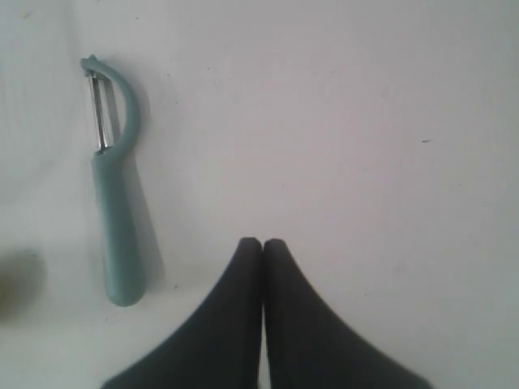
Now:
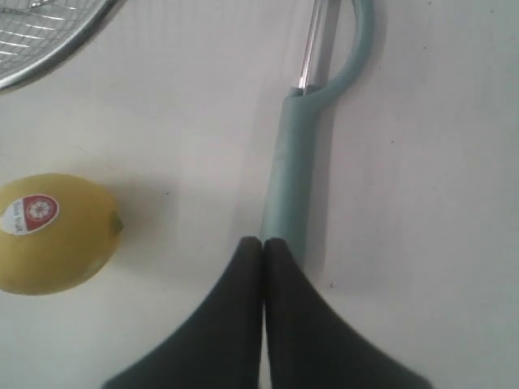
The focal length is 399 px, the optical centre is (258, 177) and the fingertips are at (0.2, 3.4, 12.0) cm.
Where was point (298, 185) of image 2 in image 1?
[118, 216]
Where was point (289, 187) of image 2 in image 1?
[112, 219]
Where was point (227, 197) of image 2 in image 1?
[80, 243]
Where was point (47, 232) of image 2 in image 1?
out of view
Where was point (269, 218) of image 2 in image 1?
[104, 250]
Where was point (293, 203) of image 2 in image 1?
[119, 230]
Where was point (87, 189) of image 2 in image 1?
out of view
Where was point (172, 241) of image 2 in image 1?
[49, 293]
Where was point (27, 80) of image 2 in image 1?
out of view
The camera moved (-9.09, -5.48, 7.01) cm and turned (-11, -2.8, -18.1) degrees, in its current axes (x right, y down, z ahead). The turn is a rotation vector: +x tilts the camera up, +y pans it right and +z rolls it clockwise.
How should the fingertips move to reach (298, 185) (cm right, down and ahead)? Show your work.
Same point in image 1: (118, 216)
Lens distortion: small
With the camera's turn undone = (118, 216) rotated by (11, 2.8, 18.1) degrees = (145, 98)
Parallax in x = 145 - 298 = -153 px
Pixels from centre = 145 - 258 = -113 px
Depth = (focal length × move right - pixels from centre × move ahead) / parallax = (399 × (-9.09) - (-113) × 7.01) / (-153) = (-3626.91 - (-792.13)) / (-153) = -2834.78 / (-153) = 18.5 cm
Right of the camera = (x - centre x) × depth / focal length = (298 - 258) × 18.5 / 399 = 1.9 cm
Down from the camera = (y - centre y) × depth / focal length = (185 - 177) × 18.5 / 399 = 0.4 cm
From the fingertips = (right, down, depth) - fingertips = (1.9, 0.4, 18.5) - (0.2, 3.4, 12.0) = (1.7, -3.0, 6.5) cm
Between the fingers? no
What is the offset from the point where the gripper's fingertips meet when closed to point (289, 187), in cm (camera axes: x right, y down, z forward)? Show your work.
Same point in image 1: (112, 219)
Lens distortion: small
With the camera's turn undone = (112, 219) rotated by (11, 2.8, 18.1) degrees = (139, 99)
Parallax in x = 139 - 289 = -150 px
Pixels from centre = 139 - 258 = -119 px
Depth = (focal length × move right - pixels from centre × move ahead) / parallax = (399 × (-9.09) - (-119) × 7.01) / (-150) = (-3626.91 - (-834.19)) / (-150) = -2792.72 / (-150) = 18.6 cm
Right of the camera = (x - centre x) × depth / focal length = (289 - 258) × 18.6 / 399 = 1.4 cm
Down from the camera = (y - centre y) × depth / focal length = (187 - 177) × 18.6 / 399 = 0.5 cm
From the fingertips = (right, down, depth) - fingertips = (1.4, 0.5, 18.6) - (0.2, 3.4, 12.0) = (1.2, -2.9, 6.6) cm
Between the fingers? no
